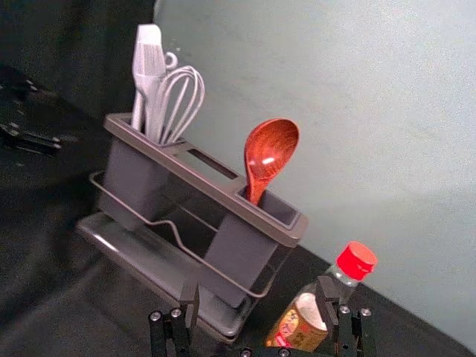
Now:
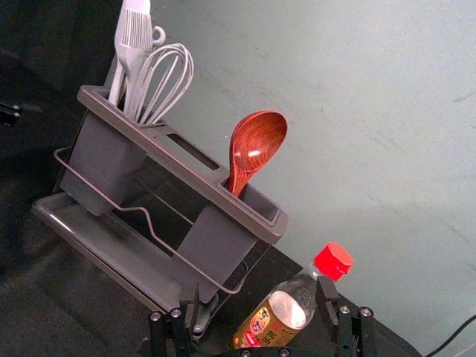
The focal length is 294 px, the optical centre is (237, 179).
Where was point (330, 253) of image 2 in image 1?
[351, 253]
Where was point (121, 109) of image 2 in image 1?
[143, 132]
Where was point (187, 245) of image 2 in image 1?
[213, 252]
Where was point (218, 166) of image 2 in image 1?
[236, 176]
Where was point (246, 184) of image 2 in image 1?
[264, 191]
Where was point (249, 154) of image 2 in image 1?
[264, 161]
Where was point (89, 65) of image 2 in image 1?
[119, 91]
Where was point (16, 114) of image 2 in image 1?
[56, 145]
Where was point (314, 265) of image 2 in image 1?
[337, 265]
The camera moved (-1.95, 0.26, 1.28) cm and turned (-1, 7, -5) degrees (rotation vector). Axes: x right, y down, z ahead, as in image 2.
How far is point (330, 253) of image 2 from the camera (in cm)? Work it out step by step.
In image 1: (351, 253)
Lens distortion: small
Corrected for the turn = (351, 253) rotated by (1, -7, 5) degrees = (305, 253)
Parallax in x = 305 - 330 = -25 px
Pixels from centre = 305 - 237 = 68 px
Depth = (focal length * move right - pixels from centre * move ahead) / parallax = (294 * (-1.95) - 68 * 1.28) / (-25) = (-573.3 - 87.04) / (-25) = -660.34 / (-25) = 26.4 cm
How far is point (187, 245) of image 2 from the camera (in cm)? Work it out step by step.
In image 1: (213, 252)
Lens distortion: small
Corrected for the turn = (213, 252) rotated by (1, -7, 5) degrees = (170, 244)
Parallax in x = 170 - 187 = -17 px
Pixels from centre = 170 - 237 = -67 px
Depth = (focal length * move right - pixels from centre * move ahead) / parallax = (294 * (-1.95) - (-67) * 1.28) / (-17) = (-573.3 - (-85.76)) / (-17) = -487.54 / (-17) = 28.7 cm
